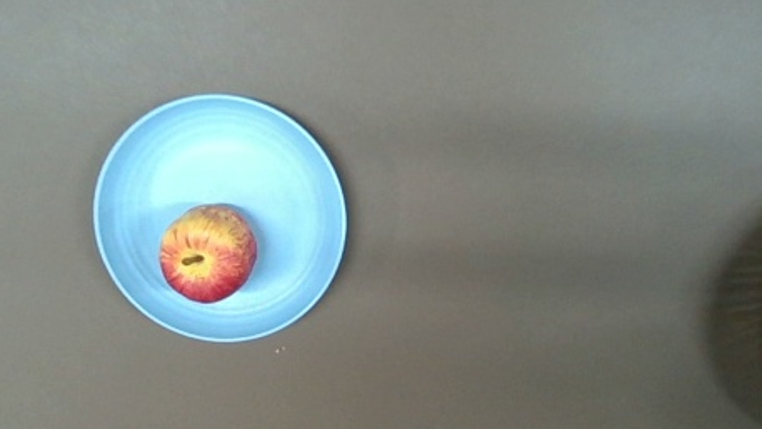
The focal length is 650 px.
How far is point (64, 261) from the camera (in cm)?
54.5
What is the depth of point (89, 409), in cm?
58.2
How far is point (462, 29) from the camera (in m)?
0.493
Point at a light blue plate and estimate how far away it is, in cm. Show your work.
Location: (200, 149)
Edges: (94, 218), (345, 218)
Apparent size = 345 − 94 = 251 px
Real size ≈ 20.0 cm
Distance = focal length × real size ÷ apparent size = 650 × 20.0 ÷ 251 = 51.8 cm
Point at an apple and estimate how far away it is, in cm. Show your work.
Location: (209, 247)
Edges: (171, 283), (247, 222)
Apparent size = √((247 − 171)² + (283 − 222)²) = 97 px
Real size ≈ 7.4 cm
Distance = focal length × real size ÷ apparent size = 650 × 7.4 ÷ 97 = 49.6 cm
